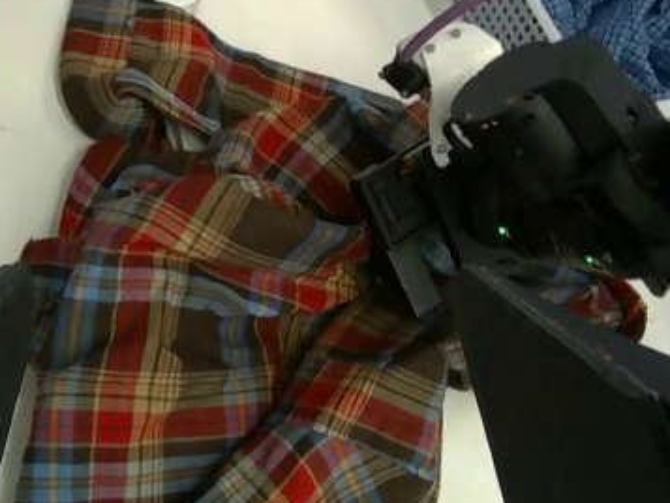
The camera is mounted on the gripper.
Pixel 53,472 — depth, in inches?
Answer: About 15.3 inches.
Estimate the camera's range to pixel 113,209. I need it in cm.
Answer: Around 42.0 centimetres.
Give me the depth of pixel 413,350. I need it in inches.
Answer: Estimated at 18.2 inches.
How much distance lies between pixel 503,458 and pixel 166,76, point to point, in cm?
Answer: Somewhere around 44.2 centimetres.
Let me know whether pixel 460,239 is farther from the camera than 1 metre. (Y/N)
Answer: N.
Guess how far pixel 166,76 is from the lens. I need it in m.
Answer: About 0.514 metres from the camera.
